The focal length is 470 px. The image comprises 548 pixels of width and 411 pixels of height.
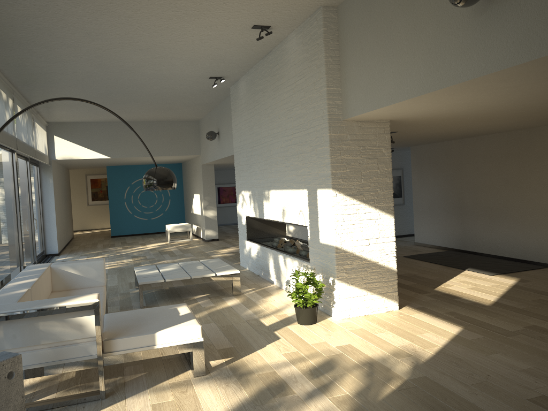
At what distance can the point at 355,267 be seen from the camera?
4.72m

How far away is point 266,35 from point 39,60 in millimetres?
2893

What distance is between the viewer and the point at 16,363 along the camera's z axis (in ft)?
8.85

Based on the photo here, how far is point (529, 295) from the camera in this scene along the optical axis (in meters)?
5.18

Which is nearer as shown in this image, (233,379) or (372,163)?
(233,379)

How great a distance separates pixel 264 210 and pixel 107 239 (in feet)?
29.3

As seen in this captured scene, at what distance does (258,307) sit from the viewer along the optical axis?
5306 mm

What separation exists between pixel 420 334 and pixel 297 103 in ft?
8.94

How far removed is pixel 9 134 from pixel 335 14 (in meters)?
4.88

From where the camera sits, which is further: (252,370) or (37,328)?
(252,370)

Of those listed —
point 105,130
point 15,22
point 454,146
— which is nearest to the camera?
point 15,22

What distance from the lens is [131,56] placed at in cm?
593

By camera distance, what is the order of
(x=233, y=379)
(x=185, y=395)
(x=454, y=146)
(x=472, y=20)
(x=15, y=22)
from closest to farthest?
1. (x=472, y=20)
2. (x=185, y=395)
3. (x=233, y=379)
4. (x=15, y=22)
5. (x=454, y=146)

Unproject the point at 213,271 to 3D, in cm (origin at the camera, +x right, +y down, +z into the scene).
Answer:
(-77, 92, 604)

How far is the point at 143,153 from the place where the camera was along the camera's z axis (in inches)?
452

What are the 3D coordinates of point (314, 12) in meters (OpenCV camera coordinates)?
(0.41, -1.86, 4.73)

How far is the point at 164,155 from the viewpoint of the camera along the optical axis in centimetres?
1165

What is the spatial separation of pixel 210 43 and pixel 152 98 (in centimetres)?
343

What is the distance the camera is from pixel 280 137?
5.89m

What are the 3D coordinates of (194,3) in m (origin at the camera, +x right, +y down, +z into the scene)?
(-0.72, -1.79, 4.32)

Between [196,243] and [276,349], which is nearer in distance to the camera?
[276,349]

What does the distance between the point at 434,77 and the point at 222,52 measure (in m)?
3.34

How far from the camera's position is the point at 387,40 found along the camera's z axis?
3825 mm
